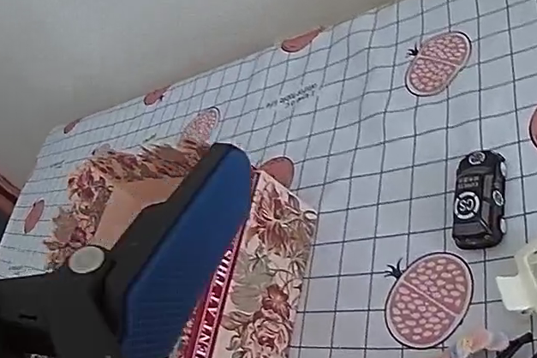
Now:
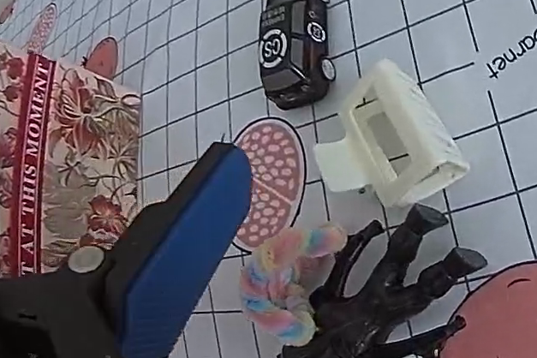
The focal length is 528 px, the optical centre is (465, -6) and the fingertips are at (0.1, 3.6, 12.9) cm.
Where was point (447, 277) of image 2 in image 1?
out of view
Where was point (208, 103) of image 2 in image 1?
[388, 232]
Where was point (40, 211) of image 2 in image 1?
[228, 286]
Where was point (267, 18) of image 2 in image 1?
[463, 182]
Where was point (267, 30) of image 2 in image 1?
[463, 191]
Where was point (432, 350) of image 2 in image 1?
out of view
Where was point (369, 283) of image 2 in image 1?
out of view
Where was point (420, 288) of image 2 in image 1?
out of view
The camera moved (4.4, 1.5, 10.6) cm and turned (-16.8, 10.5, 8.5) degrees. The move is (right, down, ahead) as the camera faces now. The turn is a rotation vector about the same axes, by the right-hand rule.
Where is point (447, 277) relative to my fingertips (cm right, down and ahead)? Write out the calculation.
Match in image 1: out of view, so can't triangulate
Depth by eye ~ 16.8 cm
Right of the camera ~ -0.6 cm
Down from the camera ~ 10.1 cm
Offset = (right, down, depth) - fingertips = (-0.6, 10.1, 16.8) - (0.1, 3.6, 12.9) = (-0.7, 6.5, 3.9) cm
Between the fingers? no
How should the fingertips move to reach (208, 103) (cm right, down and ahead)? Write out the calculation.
Match in image 1: (388, 232)
Lens distortion: too large to triangulate
Depth by eye ~ 28.0 cm
Right of the camera ~ -15.1 cm
Down from the camera ~ 6.4 cm
Offset = (right, down, depth) - fingertips = (-15.1, 6.4, 28.0) - (0.1, 3.6, 12.9) = (-15.2, 2.8, 15.1) cm
Between the fingers? no
